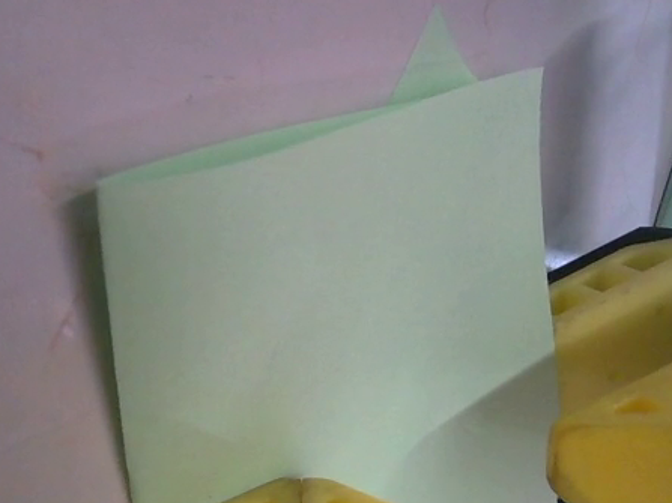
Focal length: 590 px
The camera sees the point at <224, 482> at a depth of 77 mm.
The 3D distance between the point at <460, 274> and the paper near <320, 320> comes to 34 mm.
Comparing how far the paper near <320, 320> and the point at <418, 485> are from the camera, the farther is the point at <418, 485>.
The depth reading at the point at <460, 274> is 108 mm.
